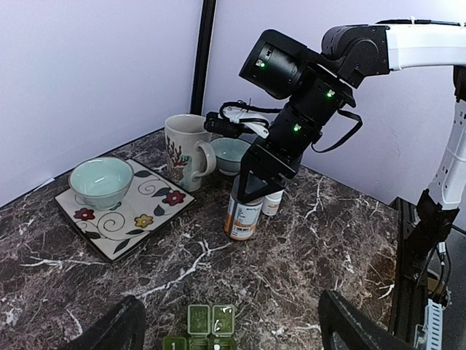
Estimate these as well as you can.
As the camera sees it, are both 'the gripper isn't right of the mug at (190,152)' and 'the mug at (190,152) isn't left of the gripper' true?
no
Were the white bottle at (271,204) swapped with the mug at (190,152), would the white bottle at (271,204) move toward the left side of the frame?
yes
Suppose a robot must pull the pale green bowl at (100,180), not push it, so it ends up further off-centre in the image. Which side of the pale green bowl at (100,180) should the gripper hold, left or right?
left
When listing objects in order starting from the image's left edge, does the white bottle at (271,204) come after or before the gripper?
after
